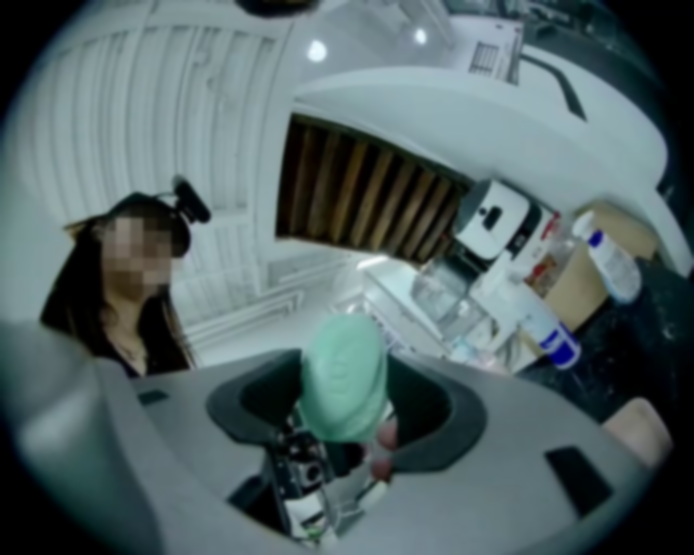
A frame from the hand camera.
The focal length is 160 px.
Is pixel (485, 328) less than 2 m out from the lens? yep
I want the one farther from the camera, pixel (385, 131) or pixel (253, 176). My answer is pixel (385, 131).
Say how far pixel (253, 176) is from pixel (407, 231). Roughly 1.84 m.
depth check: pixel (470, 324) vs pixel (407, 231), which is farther That's pixel (407, 231).
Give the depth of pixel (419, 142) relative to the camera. Roughly 1.28 m from the viewpoint.
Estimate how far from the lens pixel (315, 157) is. Pixel (315, 157) sits about 1.42 m away.
